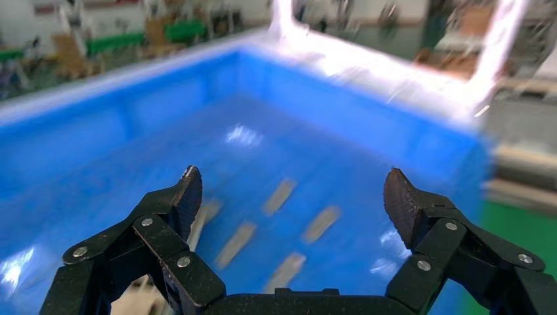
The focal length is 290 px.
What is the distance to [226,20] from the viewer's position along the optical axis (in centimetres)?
413.0

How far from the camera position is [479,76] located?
51.4cm

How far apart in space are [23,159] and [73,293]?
0.888 feet

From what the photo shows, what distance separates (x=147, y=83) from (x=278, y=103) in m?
0.190

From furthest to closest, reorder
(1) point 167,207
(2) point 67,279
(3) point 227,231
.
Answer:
1. (3) point 227,231
2. (1) point 167,207
3. (2) point 67,279

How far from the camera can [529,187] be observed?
0.809 meters

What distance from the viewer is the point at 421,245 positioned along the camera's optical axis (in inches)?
3.68

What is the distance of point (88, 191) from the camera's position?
282 mm

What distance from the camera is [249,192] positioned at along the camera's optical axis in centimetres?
29.9

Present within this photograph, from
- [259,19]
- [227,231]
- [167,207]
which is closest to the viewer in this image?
[167,207]

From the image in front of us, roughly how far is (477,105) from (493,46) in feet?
0.361

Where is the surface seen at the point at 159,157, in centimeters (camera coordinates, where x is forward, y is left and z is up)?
(32.8, 13.7, 0.4)

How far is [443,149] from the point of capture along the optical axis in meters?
0.321

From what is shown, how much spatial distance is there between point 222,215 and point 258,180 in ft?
0.197

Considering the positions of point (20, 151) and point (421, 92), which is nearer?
point (20, 151)

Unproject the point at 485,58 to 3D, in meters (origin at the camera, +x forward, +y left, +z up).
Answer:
(0.502, -0.365, 0.182)

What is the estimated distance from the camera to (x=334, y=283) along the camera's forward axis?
0.747 feet

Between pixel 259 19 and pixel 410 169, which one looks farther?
pixel 259 19

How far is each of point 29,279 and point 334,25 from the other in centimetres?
630.6

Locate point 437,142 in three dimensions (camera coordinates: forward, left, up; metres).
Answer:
(0.322, -0.179, 0.021)

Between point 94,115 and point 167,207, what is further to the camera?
point 94,115

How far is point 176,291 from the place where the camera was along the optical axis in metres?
0.083

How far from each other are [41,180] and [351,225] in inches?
12.33
